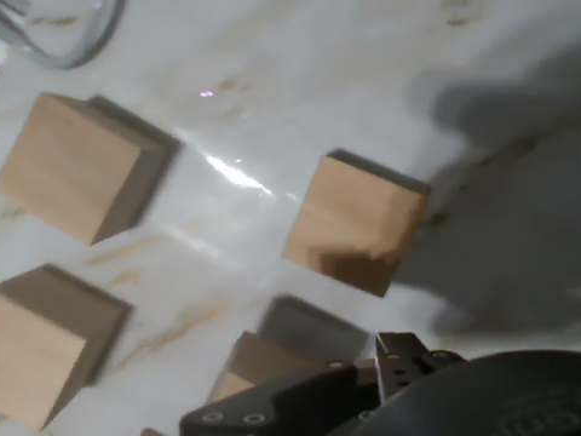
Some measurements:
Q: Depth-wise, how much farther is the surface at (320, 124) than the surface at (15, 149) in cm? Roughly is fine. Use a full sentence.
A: Along the optical axis, the surface at (320, 124) is offset behind the surface at (15, 149) by 5 centimetres.
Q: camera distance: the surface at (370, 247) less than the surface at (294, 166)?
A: Yep.
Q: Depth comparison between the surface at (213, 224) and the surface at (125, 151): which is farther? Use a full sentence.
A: In this photo, of the surface at (213, 224) and the surface at (125, 151), the more distant one is the surface at (213, 224).
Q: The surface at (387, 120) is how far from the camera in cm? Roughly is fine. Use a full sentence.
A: Judging by eye, the surface at (387, 120) is 34 centimetres from the camera.
